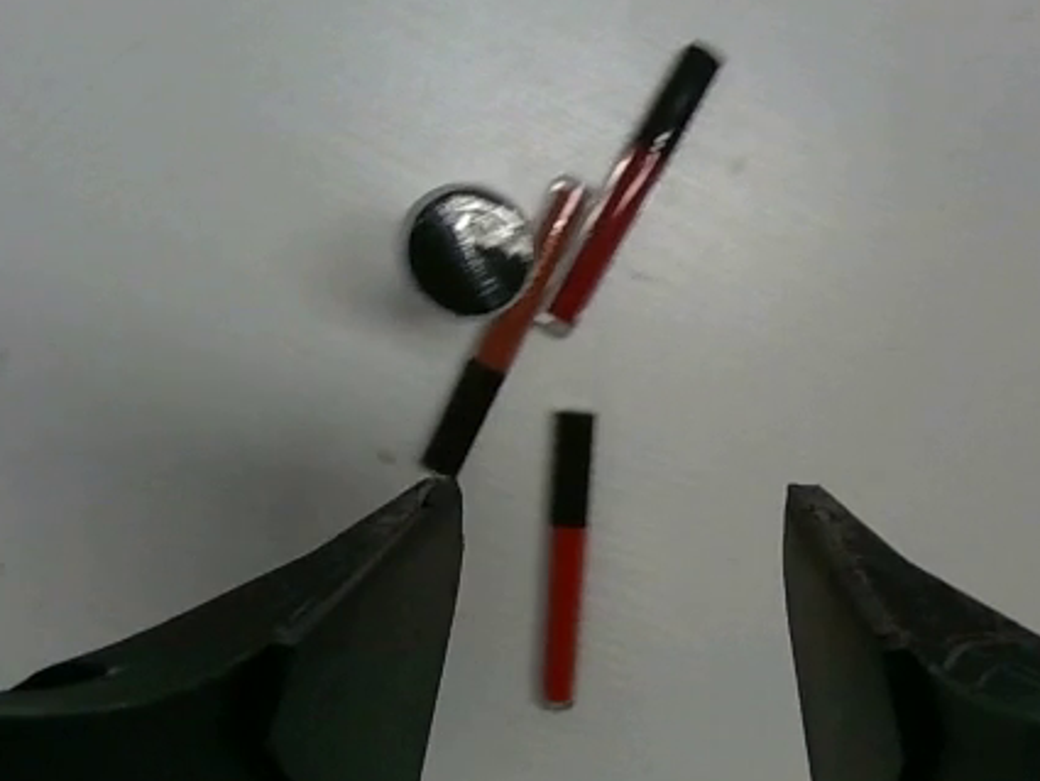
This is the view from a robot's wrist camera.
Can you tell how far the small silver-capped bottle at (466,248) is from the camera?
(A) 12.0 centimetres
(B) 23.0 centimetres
(B) 23.0 centimetres
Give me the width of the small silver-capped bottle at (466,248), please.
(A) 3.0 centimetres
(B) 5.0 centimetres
(A) 3.0 centimetres
